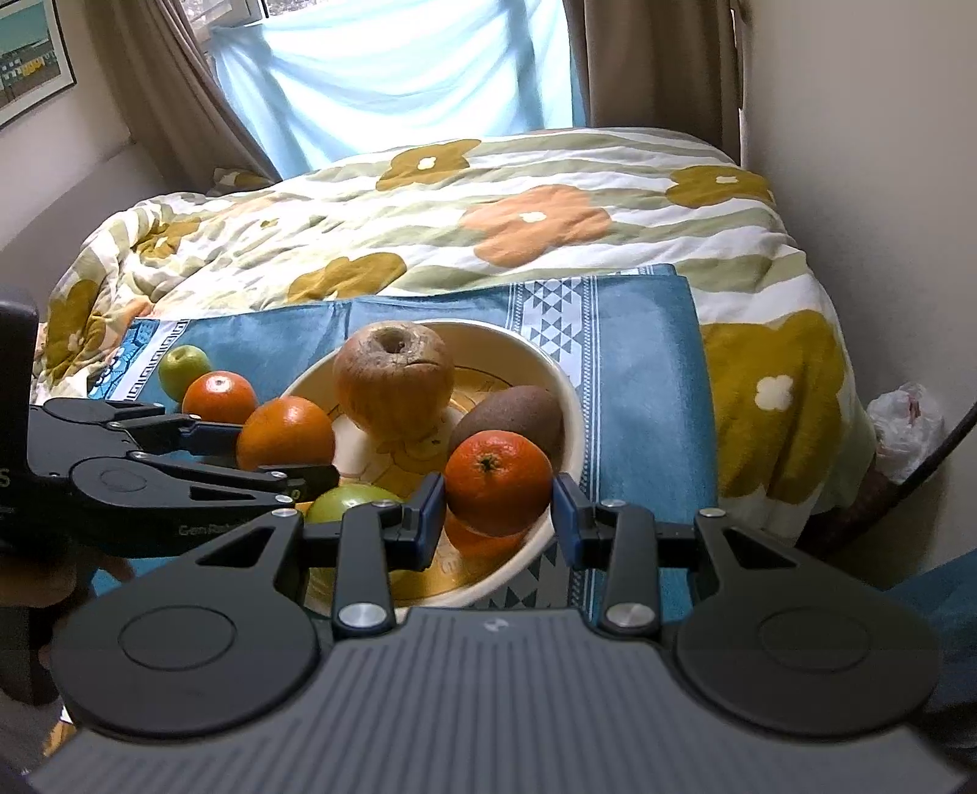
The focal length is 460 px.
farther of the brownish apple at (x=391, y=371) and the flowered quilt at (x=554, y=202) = the flowered quilt
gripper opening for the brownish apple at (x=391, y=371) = 7 cm
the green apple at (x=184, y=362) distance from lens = 33 cm
